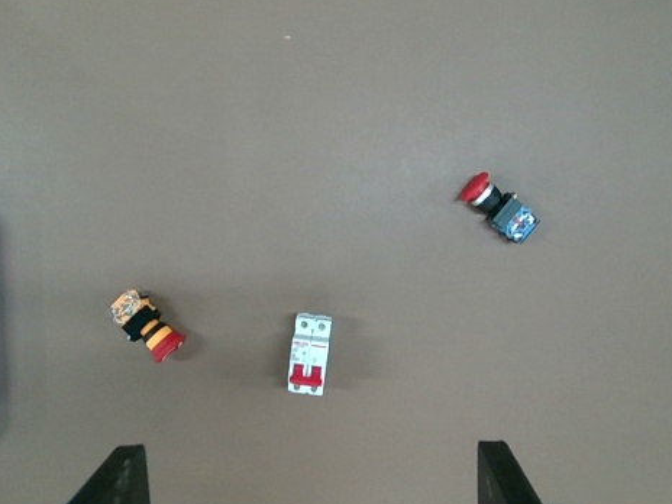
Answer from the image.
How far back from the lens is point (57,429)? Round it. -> about 61cm
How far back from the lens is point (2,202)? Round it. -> about 60cm
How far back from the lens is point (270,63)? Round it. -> about 58cm
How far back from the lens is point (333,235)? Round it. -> about 60cm
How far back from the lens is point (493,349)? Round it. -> about 60cm
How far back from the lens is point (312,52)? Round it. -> about 58cm
